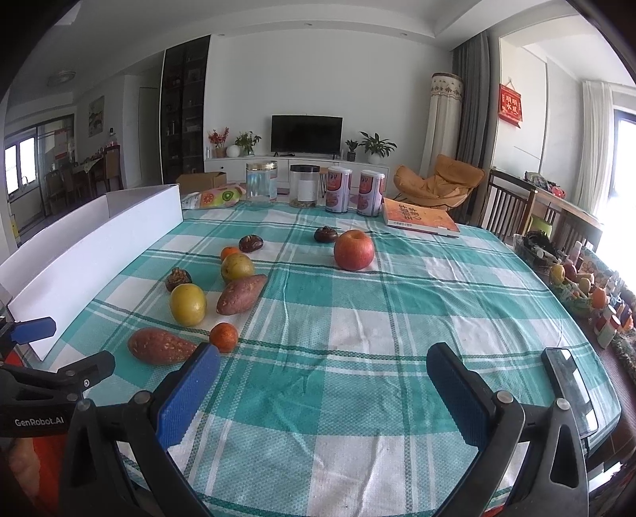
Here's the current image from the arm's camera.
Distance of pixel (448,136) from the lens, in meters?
2.161 meters
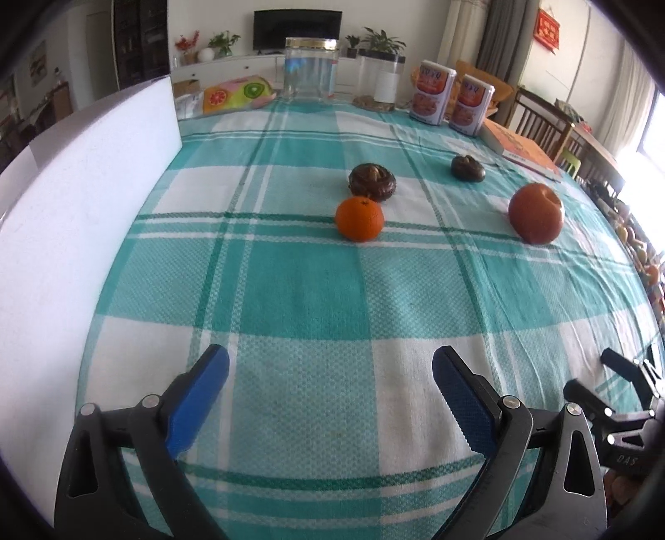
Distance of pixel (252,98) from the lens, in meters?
0.323 meters
